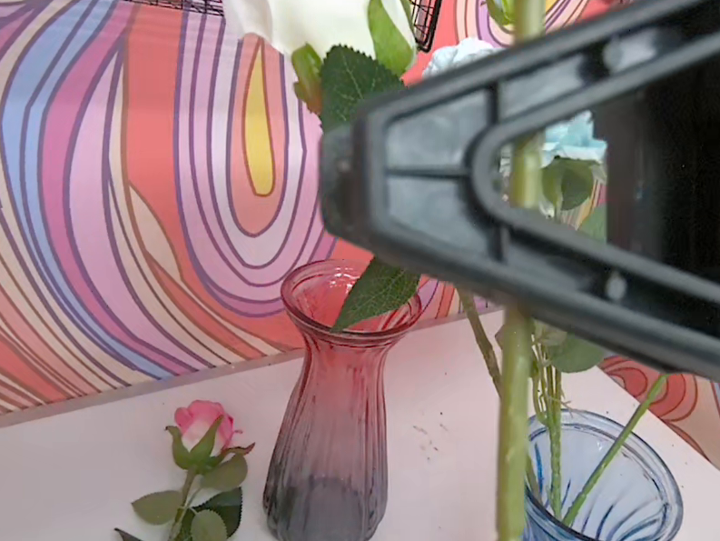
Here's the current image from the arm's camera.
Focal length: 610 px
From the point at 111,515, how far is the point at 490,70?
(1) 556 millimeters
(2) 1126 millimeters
1
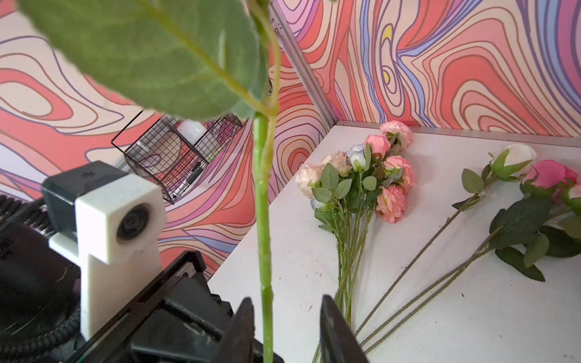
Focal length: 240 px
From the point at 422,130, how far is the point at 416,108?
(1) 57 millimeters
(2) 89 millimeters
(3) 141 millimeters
1
